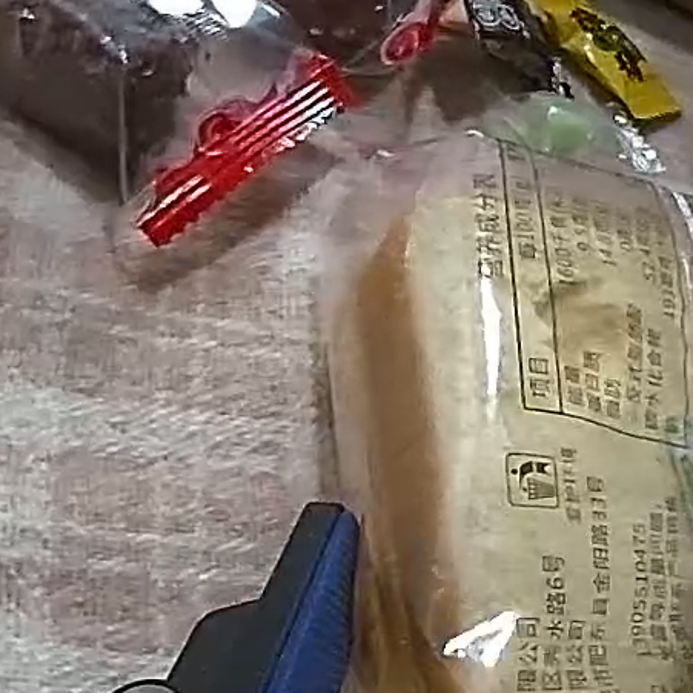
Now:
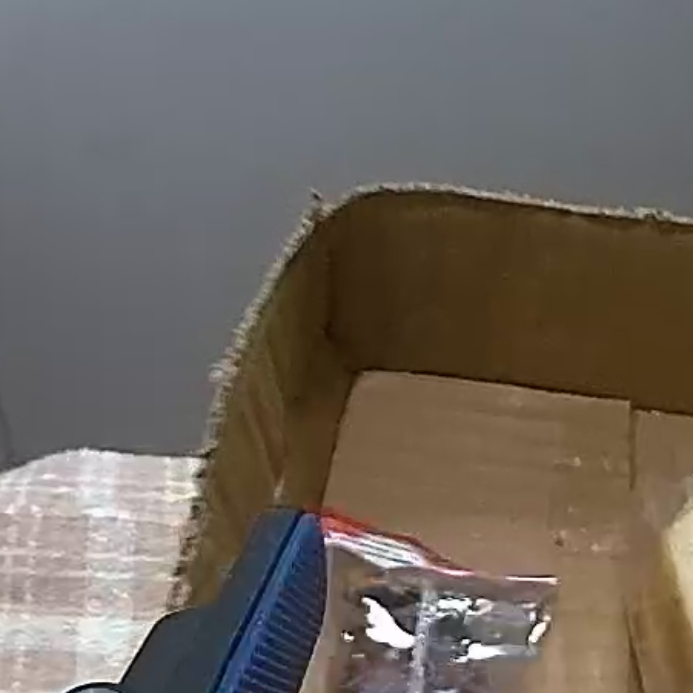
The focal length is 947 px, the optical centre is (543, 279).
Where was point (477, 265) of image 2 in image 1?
out of view
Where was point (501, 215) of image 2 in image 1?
out of view
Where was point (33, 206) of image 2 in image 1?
out of view
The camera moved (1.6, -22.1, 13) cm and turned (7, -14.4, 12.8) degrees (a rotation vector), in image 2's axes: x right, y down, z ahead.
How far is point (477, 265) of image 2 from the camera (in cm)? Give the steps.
Match in image 1: out of view, so can't triangulate
Depth ≈ 23.8 cm
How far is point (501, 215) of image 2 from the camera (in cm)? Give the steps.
Match in image 1: out of view, so can't triangulate
Depth ≈ 23.1 cm
